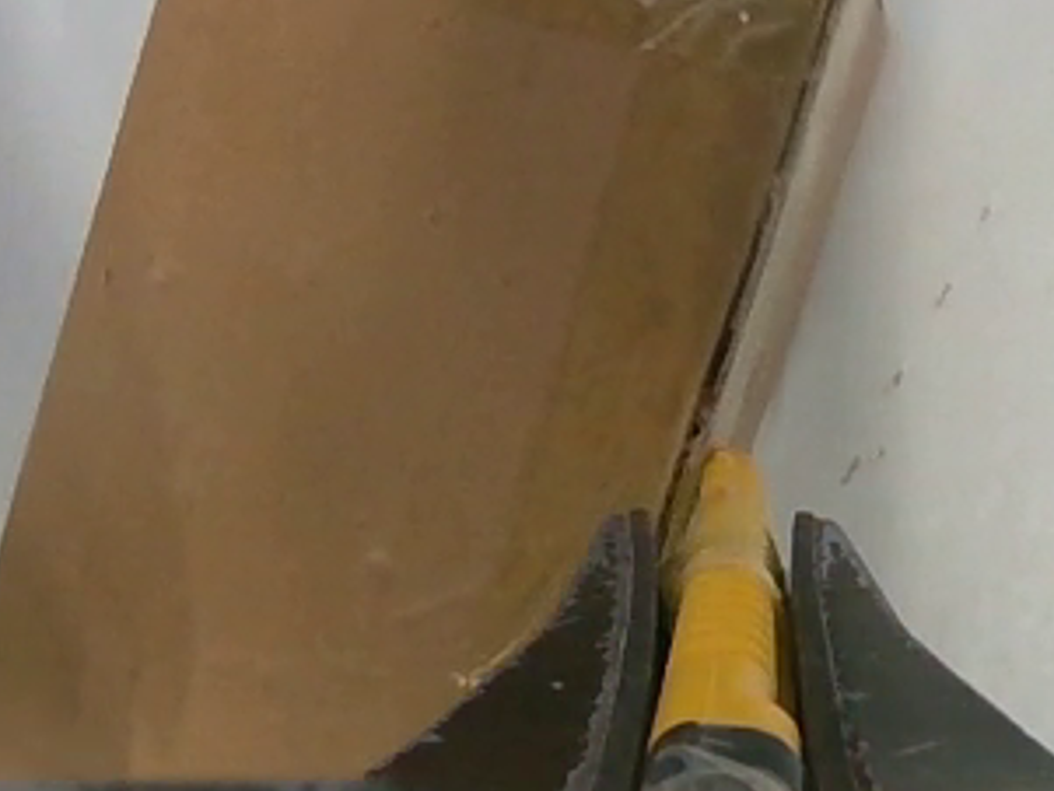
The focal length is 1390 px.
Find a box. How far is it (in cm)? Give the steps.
Position in the image: (484, 145)
Opposite edges: (85, 259), (711, 440)
Span in pixels = sqrt((711 - 85)^2 + (440 - 259)^2) = 652 px
Real span: about 9.5 cm
Depth = focal length * real span / span in pixels = 1390 * 9.5 / 652 = 20.3 cm
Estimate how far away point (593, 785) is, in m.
0.080
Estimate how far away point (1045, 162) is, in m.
0.219
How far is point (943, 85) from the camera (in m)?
0.222
